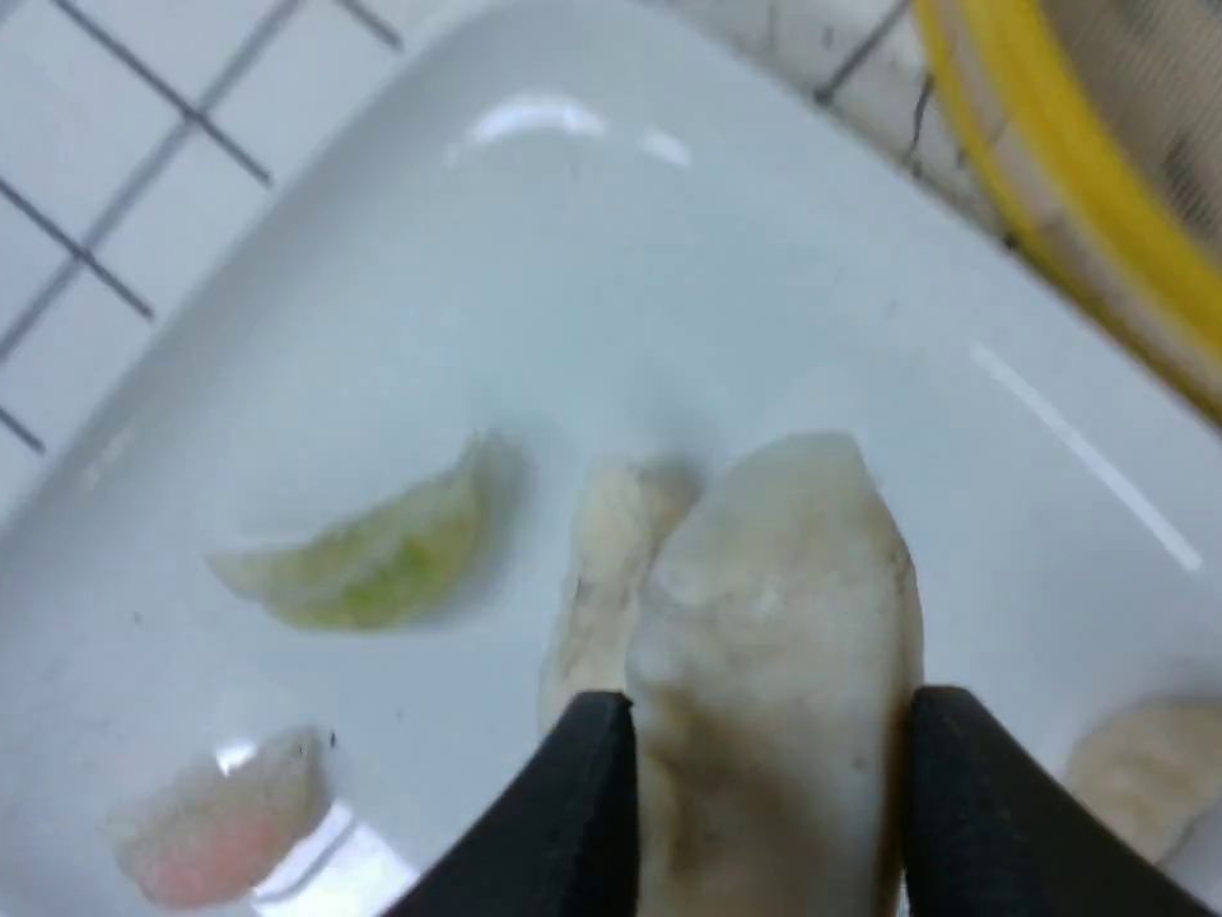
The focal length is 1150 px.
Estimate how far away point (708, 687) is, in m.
0.106
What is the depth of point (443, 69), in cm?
20.1
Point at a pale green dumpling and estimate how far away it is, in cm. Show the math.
Pixel: (374, 571)
Opposite edges: (352, 518), (398, 623)
Size in the image = √((398 − 352)² + (623 − 518)²) = 115 px
Physical size ≈ 2.1 cm
Depth = focal length × physical size ÷ size in the image = 1150 × 2.1 ÷ 115 = 21.0 cm
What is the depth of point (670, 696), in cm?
10.8
